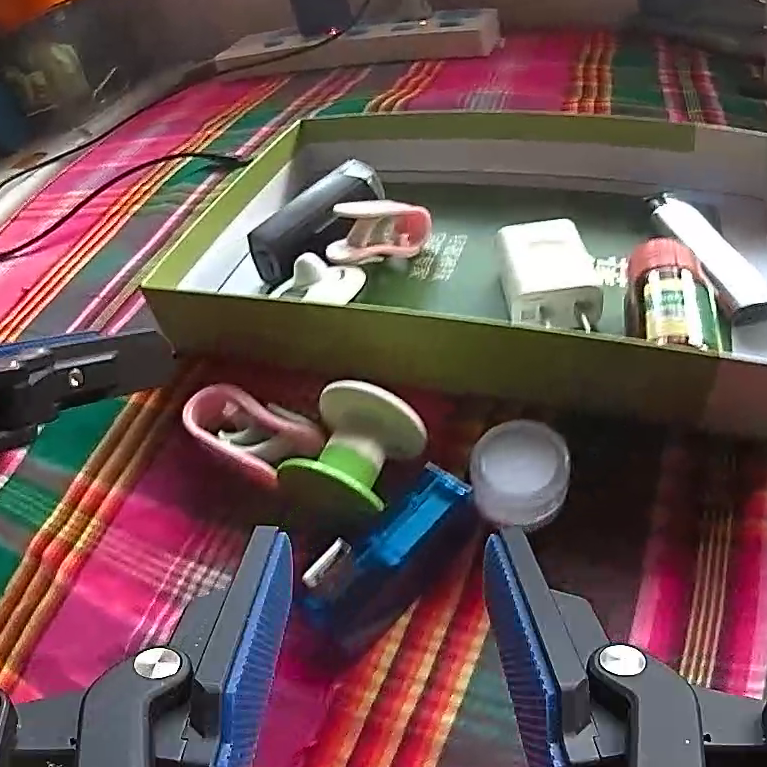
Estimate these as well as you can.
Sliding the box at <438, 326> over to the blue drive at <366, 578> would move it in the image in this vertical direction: down.
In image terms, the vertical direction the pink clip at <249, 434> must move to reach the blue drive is down.
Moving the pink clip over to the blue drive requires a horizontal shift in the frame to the right.
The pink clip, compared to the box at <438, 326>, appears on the left side in the image.
